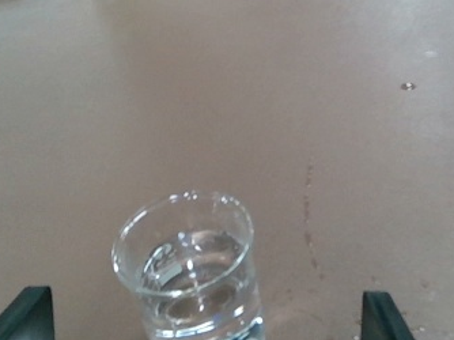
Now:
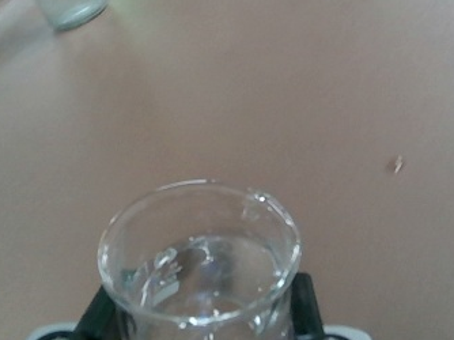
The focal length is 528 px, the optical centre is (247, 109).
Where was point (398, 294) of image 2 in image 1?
[416, 155]
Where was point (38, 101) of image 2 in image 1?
[82, 28]
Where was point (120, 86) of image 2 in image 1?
[162, 23]
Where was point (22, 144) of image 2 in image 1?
[74, 56]
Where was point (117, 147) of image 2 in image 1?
[169, 63]
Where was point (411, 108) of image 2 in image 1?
[417, 55]
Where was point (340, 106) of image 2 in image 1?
[361, 50]
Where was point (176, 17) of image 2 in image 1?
out of view
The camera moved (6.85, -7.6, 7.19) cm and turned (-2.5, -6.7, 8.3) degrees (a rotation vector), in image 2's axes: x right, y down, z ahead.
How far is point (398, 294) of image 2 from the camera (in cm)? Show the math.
In image 1: (416, 155)
Lens distortion: small
With the camera's turn undone = (416, 155) rotated by (2.5, 6.7, -8.3) degrees = (490, 103)
Disparity in y = 103 - 294 = -191 px
Pixels from centre = 103 - 109 = -6 px
Depth = (focal length * move down - pixels from centre * move ahead) / disparity = (528 * (-7.6) - (-6) * 7.19) / (-191) = (-4012.8 - (-43.14)) / (-191) = -3969.66 / (-191) = 20.8 cm
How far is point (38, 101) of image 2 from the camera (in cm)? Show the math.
In image 1: (82, 28)
Lens distortion: small
With the camera's turn undone = (82, 28) rotated by (2.5, 6.7, -8.3) degrees = (135, 27)
Disparity in x = 135 - 38 = 97 px
Pixels from centre = 135 - 247 = -112 px
Depth = (focal length * move right - pixels from centre * move ahead) / disparity = (528 * 6.85 - (-112) * 7.19) / 97 = (3616.8 - (-805.28)) / 97 = 4422.08 / 97 = 45.6 cm
